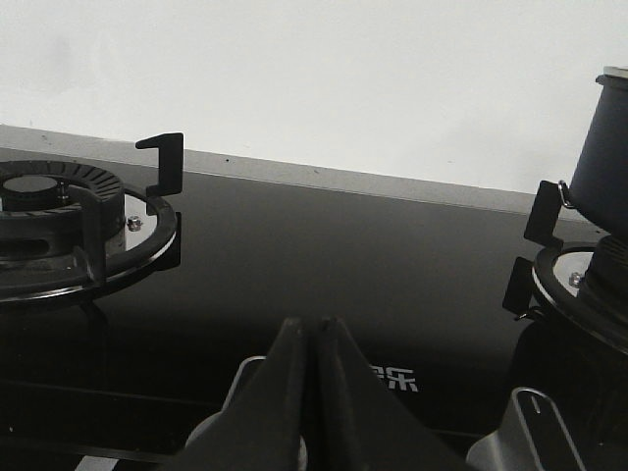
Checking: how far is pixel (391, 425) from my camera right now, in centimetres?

7.1 cm.

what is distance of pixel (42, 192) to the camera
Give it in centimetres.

30.2 cm.

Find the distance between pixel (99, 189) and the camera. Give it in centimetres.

33.0 cm.

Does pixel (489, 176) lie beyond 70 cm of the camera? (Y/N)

N.

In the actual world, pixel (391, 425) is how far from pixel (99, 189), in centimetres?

30.6 cm.

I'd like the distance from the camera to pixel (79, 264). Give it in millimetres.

288 mm.

